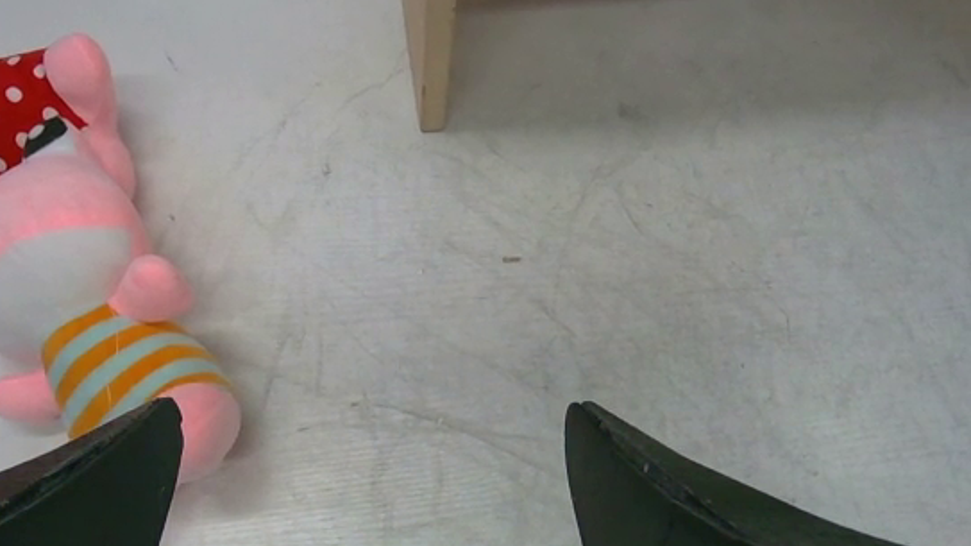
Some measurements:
**Question:** Would it be wrong to say the striped outfit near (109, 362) is in the right half of the picture?
**Answer:** yes

**Question:** Should a rope on the striped outfit be pulled leftwards to centre it in the frame?
**Answer:** no

